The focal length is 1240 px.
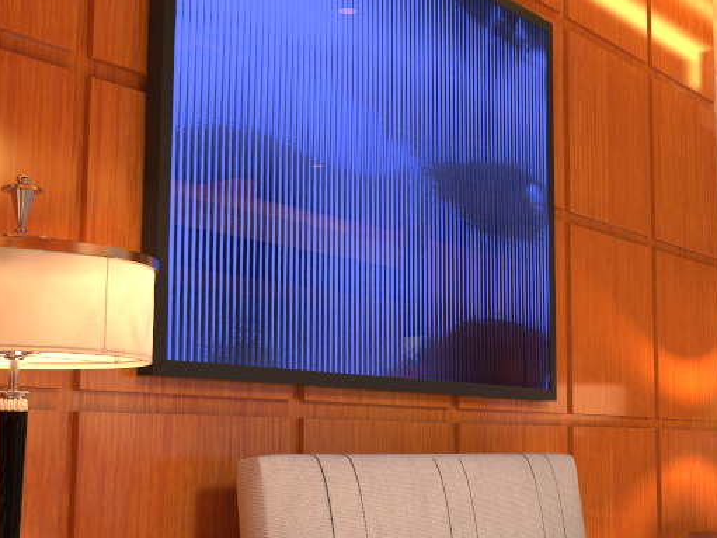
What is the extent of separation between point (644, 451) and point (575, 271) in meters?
0.93

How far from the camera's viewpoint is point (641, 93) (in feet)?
18.1

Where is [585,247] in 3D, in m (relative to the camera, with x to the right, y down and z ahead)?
(0.92, -0.08, 4.99)

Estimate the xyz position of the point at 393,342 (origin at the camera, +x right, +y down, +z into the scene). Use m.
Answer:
(0.11, 0.22, 3.82)

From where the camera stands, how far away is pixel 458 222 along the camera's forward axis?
13.6ft

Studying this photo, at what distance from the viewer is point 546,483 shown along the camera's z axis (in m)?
4.03

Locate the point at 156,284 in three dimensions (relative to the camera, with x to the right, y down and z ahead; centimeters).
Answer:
(-49, 4, 306)

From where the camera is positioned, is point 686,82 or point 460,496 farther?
point 686,82

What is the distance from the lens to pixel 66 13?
2990 mm

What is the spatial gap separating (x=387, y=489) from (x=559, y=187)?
6.15 feet

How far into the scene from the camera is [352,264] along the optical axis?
369 cm

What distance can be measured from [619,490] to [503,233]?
4.44 ft

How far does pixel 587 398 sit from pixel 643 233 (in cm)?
92

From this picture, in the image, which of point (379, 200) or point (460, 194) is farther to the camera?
point (460, 194)

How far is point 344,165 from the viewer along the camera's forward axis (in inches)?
146

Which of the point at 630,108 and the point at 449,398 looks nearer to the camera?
the point at 449,398

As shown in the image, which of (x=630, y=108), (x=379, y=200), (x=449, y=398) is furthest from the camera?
(x=630, y=108)

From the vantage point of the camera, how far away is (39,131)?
2899 mm

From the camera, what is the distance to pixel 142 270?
206 cm

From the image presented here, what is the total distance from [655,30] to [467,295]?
2.19 metres

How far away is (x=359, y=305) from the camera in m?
3.70

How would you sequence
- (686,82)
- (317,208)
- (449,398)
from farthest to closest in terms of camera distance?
(686,82)
(449,398)
(317,208)

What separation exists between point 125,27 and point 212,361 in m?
0.86
